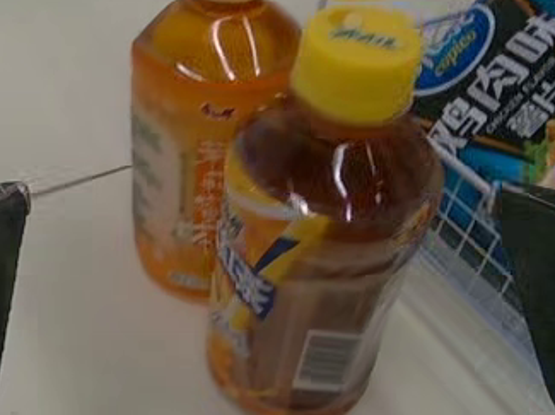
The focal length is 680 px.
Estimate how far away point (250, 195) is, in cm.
18.4
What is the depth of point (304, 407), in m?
0.230
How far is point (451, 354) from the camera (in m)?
0.279
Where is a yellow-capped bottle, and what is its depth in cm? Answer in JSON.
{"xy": [321, 224], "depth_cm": 17.5}
